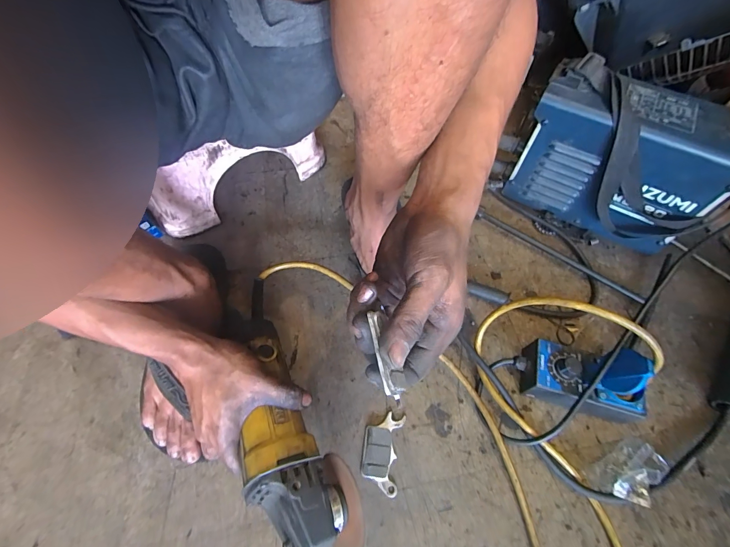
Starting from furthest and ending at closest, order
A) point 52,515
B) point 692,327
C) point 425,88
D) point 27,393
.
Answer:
1. point 692,327
2. point 27,393
3. point 52,515
4. point 425,88

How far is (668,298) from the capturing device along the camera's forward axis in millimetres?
490

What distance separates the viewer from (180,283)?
0.343m

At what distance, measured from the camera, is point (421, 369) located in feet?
0.770

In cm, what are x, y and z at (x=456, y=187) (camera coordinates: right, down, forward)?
(6.8, -6.4, 26.0)

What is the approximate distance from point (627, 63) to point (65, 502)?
1.016 metres

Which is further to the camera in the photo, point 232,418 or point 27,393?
point 27,393

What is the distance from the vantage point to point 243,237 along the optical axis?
1.728 ft

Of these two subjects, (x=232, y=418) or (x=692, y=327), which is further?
(x=692, y=327)

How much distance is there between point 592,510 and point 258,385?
0.368 metres

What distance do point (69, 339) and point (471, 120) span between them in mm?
528

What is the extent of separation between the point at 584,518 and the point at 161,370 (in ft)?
1.539

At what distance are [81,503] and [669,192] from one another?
0.772 meters

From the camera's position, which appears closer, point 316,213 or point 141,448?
point 141,448

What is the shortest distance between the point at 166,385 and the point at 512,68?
0.440 m

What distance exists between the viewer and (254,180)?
1.941ft

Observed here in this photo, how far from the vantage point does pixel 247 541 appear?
1.126ft

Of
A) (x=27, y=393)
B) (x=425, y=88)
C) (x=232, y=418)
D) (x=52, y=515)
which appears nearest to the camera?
(x=425, y=88)

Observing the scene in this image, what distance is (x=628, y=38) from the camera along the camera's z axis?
604mm

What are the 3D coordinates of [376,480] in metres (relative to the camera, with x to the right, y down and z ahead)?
(0.012, 0.219, 0.368)

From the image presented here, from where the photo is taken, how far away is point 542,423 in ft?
1.341

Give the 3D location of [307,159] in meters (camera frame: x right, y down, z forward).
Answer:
(-0.096, -0.191, 0.578)

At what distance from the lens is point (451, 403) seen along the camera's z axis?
414 millimetres
